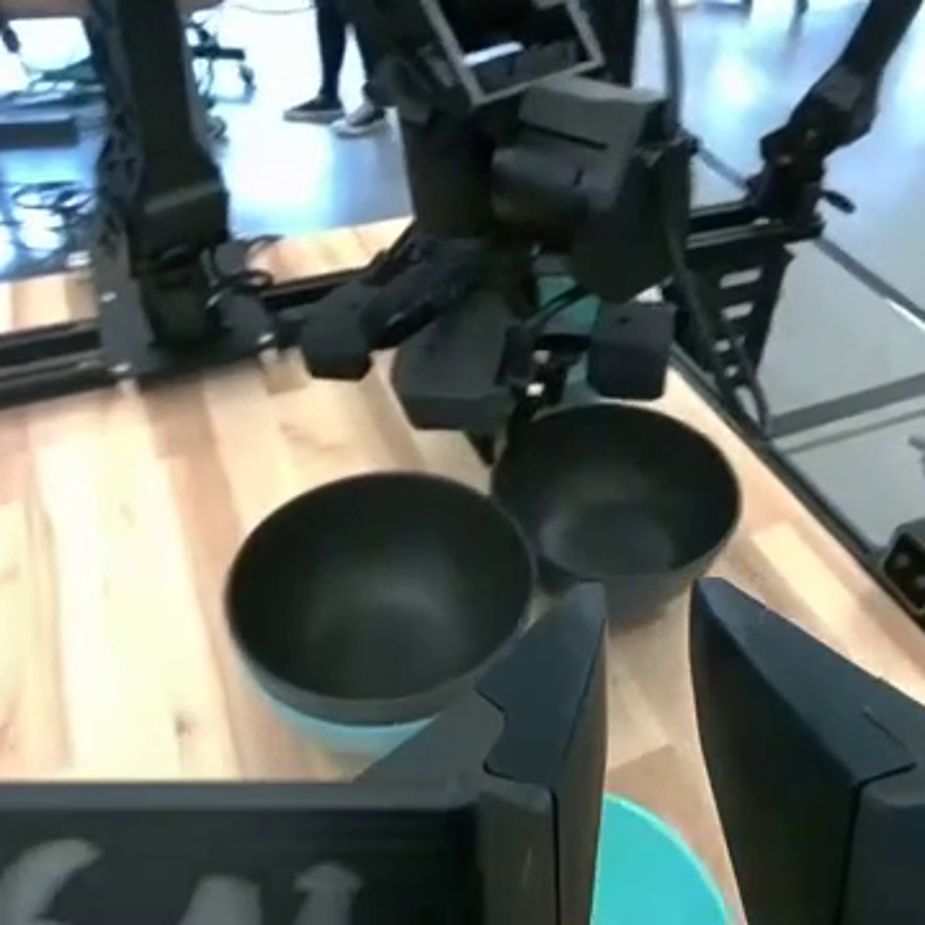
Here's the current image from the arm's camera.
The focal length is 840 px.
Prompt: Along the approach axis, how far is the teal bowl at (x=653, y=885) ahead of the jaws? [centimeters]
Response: 17.4cm

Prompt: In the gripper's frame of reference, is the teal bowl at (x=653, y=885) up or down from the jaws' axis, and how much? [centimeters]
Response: down: 22.7cm

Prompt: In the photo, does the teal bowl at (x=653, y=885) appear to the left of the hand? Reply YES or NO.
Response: NO

